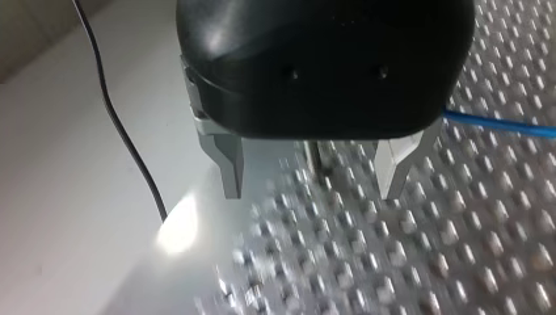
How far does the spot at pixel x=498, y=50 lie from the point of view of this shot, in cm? 29.3 cm, roughly.
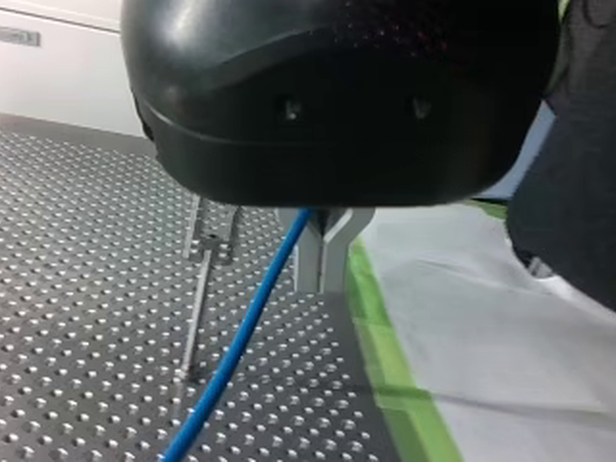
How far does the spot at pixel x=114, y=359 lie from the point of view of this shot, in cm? 43.0 cm, roughly.
